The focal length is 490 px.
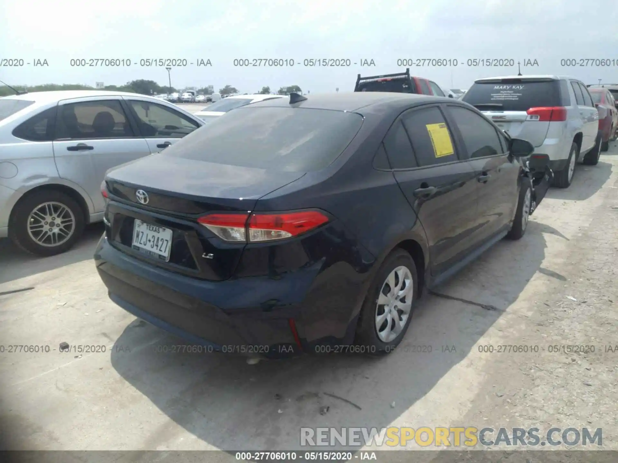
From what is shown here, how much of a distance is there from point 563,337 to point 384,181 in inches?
71.7

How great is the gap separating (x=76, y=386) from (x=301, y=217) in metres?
1.75

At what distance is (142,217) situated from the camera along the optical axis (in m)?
2.79

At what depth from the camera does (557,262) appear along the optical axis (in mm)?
4945

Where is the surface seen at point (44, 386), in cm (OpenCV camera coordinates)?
(-159, 93, 294)

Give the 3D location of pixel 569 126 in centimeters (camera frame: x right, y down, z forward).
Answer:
(404, -163, 756)

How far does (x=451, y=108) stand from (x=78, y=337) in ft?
11.1

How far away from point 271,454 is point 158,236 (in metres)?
1.30

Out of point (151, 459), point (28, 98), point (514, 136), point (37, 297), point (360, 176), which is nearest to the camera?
point (151, 459)

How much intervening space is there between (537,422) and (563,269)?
2507mm

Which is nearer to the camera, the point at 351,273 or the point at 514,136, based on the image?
the point at 351,273

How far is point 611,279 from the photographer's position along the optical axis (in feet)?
14.8

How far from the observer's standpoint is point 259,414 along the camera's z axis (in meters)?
2.71

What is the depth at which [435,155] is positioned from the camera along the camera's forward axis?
359 cm

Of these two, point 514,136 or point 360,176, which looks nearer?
point 360,176

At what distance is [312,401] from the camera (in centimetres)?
282

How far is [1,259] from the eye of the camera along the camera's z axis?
4953 millimetres

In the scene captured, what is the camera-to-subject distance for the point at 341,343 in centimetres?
280

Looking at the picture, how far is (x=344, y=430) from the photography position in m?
2.60

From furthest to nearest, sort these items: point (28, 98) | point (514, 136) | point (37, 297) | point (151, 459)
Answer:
point (514, 136) → point (28, 98) → point (37, 297) → point (151, 459)

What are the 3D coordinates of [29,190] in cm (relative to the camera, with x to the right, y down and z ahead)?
(-271, -40, 473)

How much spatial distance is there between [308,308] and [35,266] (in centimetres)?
346

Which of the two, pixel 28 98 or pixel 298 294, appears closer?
pixel 298 294
